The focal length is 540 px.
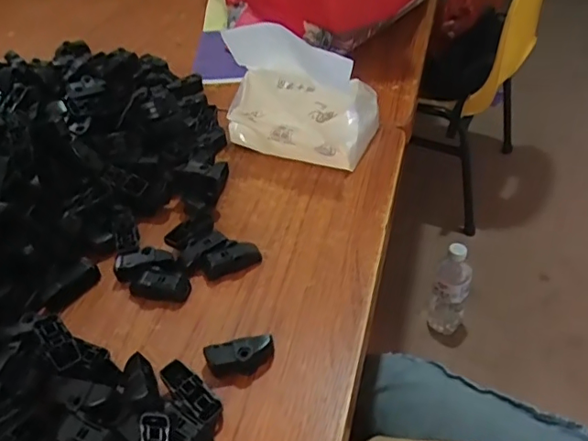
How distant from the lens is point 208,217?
18.00 inches

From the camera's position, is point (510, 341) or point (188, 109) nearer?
point (188, 109)

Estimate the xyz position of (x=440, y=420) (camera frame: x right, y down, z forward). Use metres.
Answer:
(0.132, 0.181, 0.483)

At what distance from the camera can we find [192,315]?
40.2 centimetres

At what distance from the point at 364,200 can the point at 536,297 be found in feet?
2.68

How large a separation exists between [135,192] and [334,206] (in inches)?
6.94

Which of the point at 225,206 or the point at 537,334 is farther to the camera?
the point at 537,334

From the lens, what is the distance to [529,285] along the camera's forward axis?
1148 millimetres

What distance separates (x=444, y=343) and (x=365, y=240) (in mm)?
706

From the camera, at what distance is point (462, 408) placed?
19.06 inches

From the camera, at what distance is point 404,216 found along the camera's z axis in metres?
1.36

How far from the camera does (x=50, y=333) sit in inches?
13.77

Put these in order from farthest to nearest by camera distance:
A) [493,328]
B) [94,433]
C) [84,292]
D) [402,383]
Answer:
1. [493,328]
2. [402,383]
3. [84,292]
4. [94,433]

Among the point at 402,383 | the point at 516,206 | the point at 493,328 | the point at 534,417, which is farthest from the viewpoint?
the point at 516,206

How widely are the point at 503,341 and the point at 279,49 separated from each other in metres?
0.85

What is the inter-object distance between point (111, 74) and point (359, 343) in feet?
1.46

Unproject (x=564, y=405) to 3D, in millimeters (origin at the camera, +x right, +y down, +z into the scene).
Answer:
(541, 370, 1070)

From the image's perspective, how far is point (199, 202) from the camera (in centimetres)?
47.0

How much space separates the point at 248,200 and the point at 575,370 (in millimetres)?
917

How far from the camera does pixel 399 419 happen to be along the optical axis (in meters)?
0.49

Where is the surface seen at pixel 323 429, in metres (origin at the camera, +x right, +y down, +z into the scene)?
(0.018, 0.127, 0.326)

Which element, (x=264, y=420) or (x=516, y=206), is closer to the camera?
(x=264, y=420)

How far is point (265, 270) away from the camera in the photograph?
429mm
